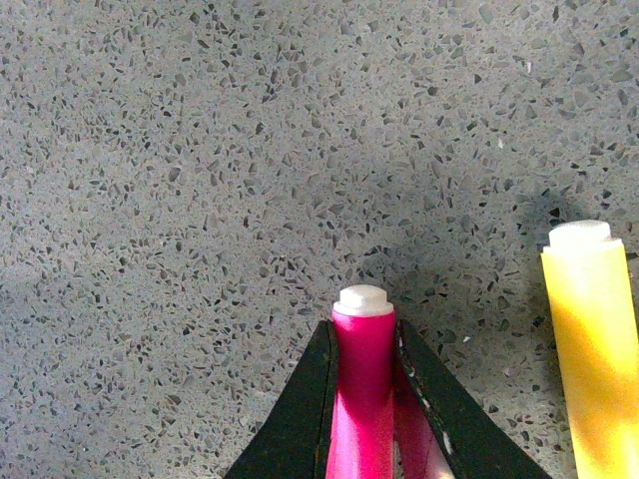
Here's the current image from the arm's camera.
**How far apart, point to point, are the pink pen seen at (361,390) and pixel (492,184), in inches? No need to be exact. Write numbers in words.**
Two inches.

**Is the separation between the pink pen seen at (361,390) and the camera under 2 inches? Reply YES or NO.**
NO.

**what depth is pixel (278,335) at
Give it in inches. No need to be exact. Write numbers in words.**
Four inches.

**Pixel (48,102) is it farther from camera than pixel (492,184)? Reply YES or NO.**
YES.

**Pixel (295,314) further away than pixel (415,372)? Reply YES or NO.**
YES.

**I want to know how far pixel (558,122) is from the camera. Give it in inches. No need to be exact. Write numbers in words.**
Four inches.

**what is distance of pixel (540,216) to the camera
Give it in inches. No need to be exact. Write numbers in words.**
Four inches.

